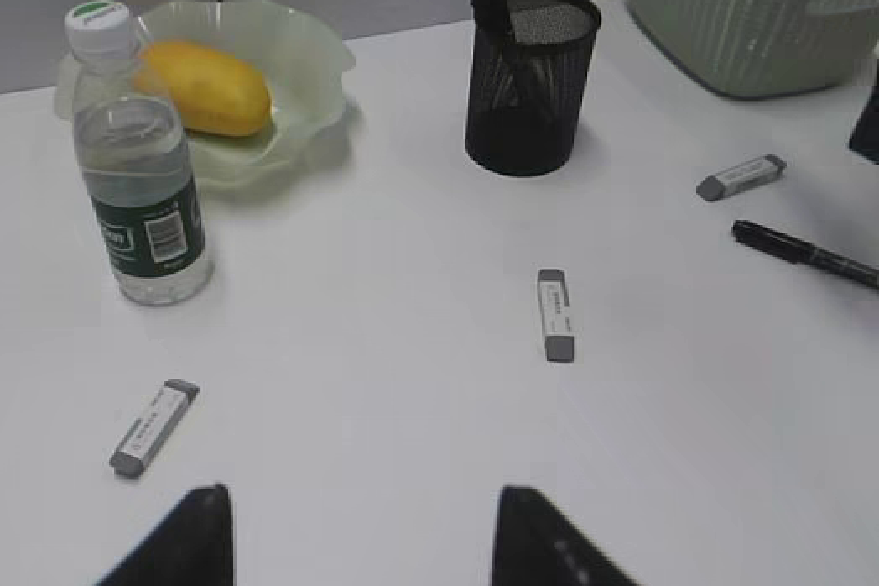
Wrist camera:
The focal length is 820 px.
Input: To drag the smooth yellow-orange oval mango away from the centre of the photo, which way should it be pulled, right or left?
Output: left
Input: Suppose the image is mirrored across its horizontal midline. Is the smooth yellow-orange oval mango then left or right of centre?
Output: left
